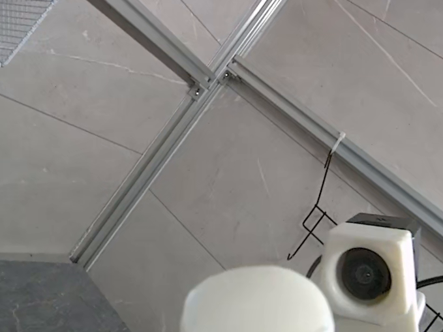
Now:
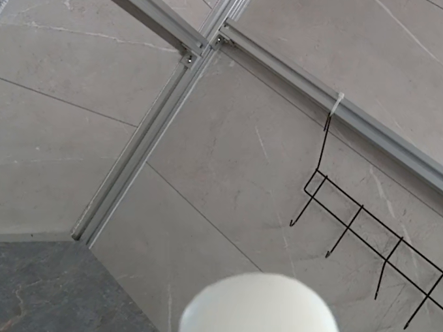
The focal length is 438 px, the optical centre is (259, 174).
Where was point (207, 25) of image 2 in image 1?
[216, 61]
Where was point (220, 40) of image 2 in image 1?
[227, 75]
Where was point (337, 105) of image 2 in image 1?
[338, 144]
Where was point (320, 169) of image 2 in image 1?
[319, 206]
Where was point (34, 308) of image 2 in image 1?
[30, 328]
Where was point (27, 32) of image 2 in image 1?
[45, 59]
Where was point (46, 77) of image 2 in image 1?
[59, 102]
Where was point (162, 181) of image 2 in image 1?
[163, 208]
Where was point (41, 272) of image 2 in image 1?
[38, 293]
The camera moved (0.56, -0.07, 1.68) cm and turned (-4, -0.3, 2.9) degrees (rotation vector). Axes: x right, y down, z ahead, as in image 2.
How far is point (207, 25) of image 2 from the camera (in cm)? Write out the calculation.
Match in image 1: (216, 61)
Lens distortion: small, but non-square pixels can throw off triangulation
Depth by eye ≈ 82.6 cm
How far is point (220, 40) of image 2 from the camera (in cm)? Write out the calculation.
Match in image 1: (227, 75)
Lens distortion: small, but non-square pixels can throw off triangulation
Depth by eye ≈ 83.3 cm
